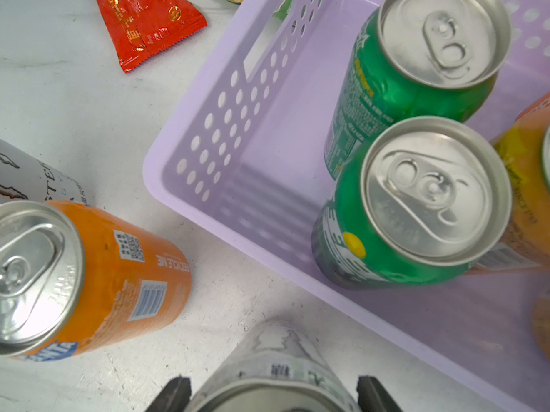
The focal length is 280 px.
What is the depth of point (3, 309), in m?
0.104
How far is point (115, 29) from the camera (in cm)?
25.2
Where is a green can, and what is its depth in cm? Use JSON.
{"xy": [430, 52], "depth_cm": 11.9}
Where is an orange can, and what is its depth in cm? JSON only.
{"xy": [60, 281], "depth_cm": 10.5}
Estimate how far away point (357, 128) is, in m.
0.152
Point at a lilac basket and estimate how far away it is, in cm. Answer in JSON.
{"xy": [232, 168], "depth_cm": 22.8}
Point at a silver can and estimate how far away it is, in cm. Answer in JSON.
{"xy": [274, 409], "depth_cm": 6.9}
